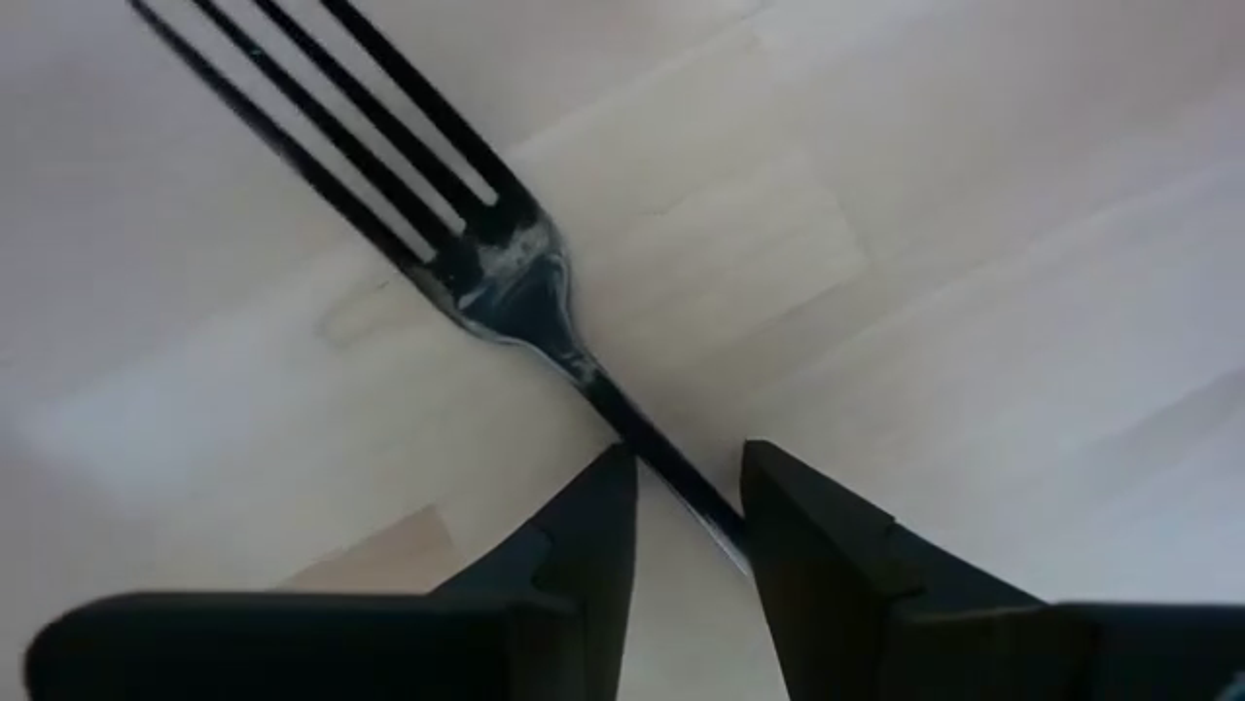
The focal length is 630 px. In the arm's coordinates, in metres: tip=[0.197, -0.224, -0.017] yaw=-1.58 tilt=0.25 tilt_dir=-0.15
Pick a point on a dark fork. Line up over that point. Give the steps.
Dark fork: at (467, 215)
Spot straight below the gripper: (686, 467)
Error right in the picture ~ -0.035 m
Error up in the picture ~ 0.043 m
Picture right, in the arm's axes = (cos(yaw), sin(yaw)) = (cos(-1.58), sin(-1.58)) = (-0.009, -1.000)
Picture up, in the arm's axes = (-sin(yaw), cos(yaw)) = (1.000, -0.009)
Move = error right * picture right + error up * picture up = -0.035 * (-0.009, -1.000) + 0.043 * (1.000, -0.009) = (0.043, 0.035) m
Target = tip + move = (0.197, -0.224) + (0.043, 0.035) = (0.240, -0.189) m
Length of the move = sqrt(0.043**2 + 0.035**2) = 0.055 m
Lined up to begin with (within 0.02 m)? 0.055 >= 0.02, so no
